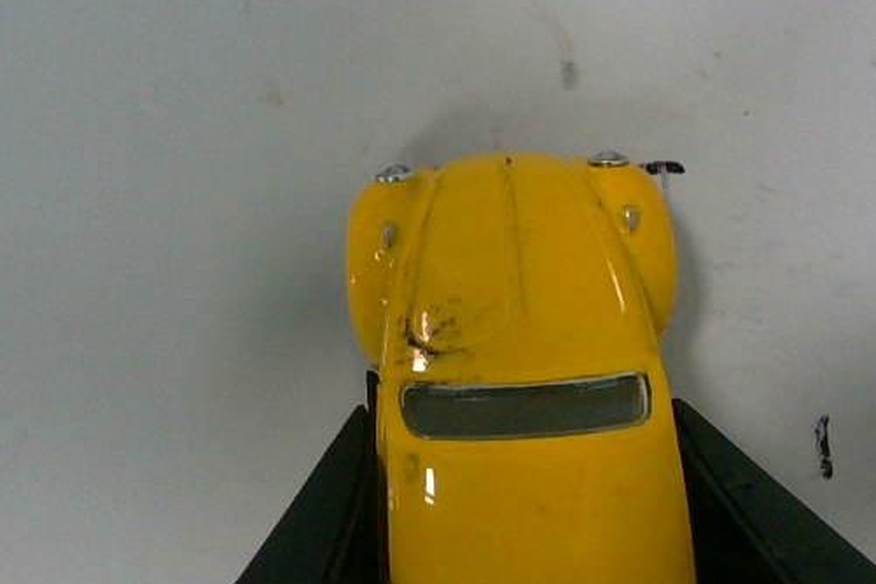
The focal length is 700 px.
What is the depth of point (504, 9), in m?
0.12
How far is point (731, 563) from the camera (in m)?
0.07
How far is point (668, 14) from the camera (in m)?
0.12
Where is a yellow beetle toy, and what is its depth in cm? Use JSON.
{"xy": [520, 418], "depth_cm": 8.0}
